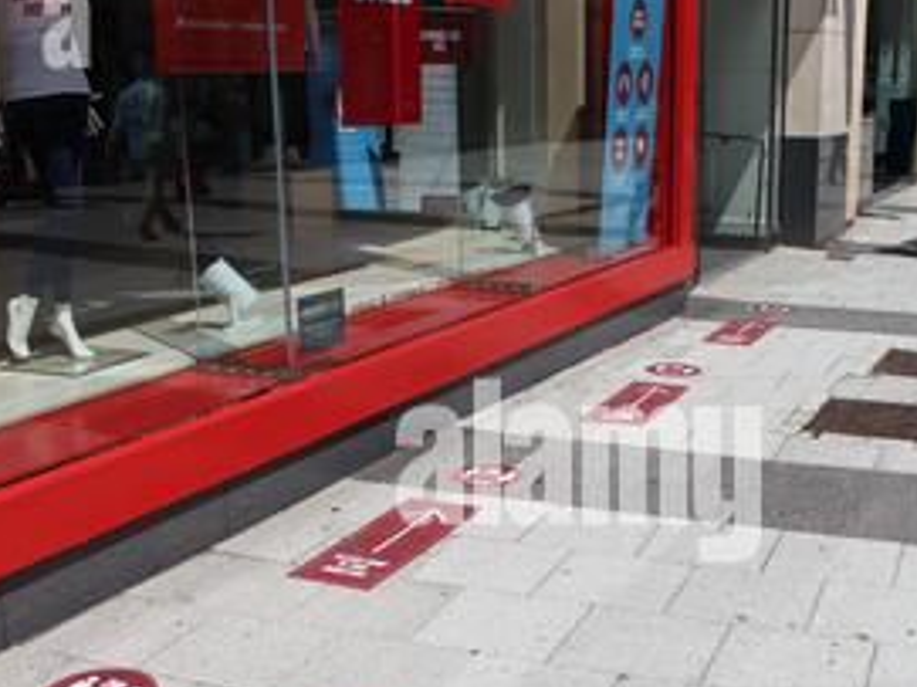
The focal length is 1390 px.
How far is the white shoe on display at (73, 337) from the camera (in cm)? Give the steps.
Opposite edges: (56, 305), (86, 363)
Physical size ≈ 29.1 cm
Size in the image = √((86 − 56)² + (363 − 305)²) = 65 px
Depth = focal length × physical size ÷ size in the image = 1390 × 29.1 ÷ 65 = 622.3 cm
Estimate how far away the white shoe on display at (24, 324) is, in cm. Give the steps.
Opposite edges: (25, 295), (16, 362)
Physical size ≈ 29.9 cm
Size in the image = √((25 − 16)² + (362 − 295)²) = 68 px
Depth = focal length × physical size ÷ size in the image = 1390 × 29.9 ÷ 68 = 611.2 cm
